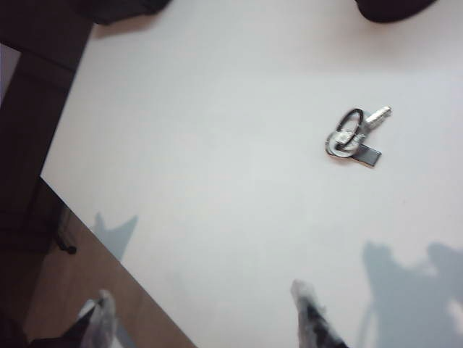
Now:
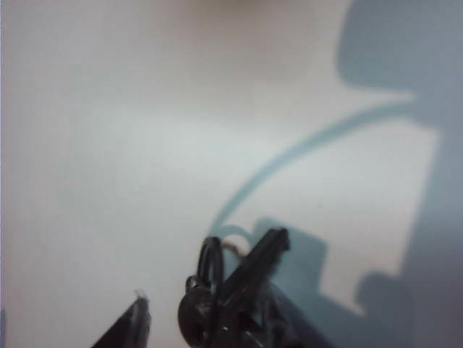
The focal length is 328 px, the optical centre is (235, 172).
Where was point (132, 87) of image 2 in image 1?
[303, 62]
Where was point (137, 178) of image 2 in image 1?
[297, 103]
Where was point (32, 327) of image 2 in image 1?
[170, 218]
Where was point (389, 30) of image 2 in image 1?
[434, 33]
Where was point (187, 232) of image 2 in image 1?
[327, 120]
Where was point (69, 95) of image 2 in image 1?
[251, 71]
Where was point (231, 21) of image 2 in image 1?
[369, 32]
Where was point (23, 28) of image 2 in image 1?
[215, 41]
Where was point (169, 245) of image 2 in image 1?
[314, 129]
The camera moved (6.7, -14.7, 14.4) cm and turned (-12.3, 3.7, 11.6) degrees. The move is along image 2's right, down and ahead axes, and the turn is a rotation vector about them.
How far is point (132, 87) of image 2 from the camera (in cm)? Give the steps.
In image 1: (303, 62)
Lens distortion: small
Without the rotation = (303, 62) rotated by (12.3, -3.7, -11.6) degrees = (254, -33)
Disparity in x = 254 − 132 = 122 px
Pixels from centre = 254 − 235 = 19 px
Depth = (focal length × move right − pixels from centre × move ahead) / disparity = (328 × 6.7 − 19 × 14.4) / 122 = (2197.6 − 273.6) / 122 = 1924 / 122 = 15.8 cm
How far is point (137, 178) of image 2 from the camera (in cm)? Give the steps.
In image 1: (297, 103)
Lens distortion: small
Without the rotation = (297, 103) rotated by (12.3, -3.7, -11.6) degrees = (256, 16)
Disparity in y = 16 − 178 = -162 px
Pixels from centre = 16 − 172 = -156 px
Depth = (focal length × move down − pixels from centre × move ahead) / disparity = (328 × (-14.7) − (-156) × 14.4) / (-162) = (-4821.6 − (-2246.4)) / (-162) = -2575.2 / (-162) = 15.9 cm
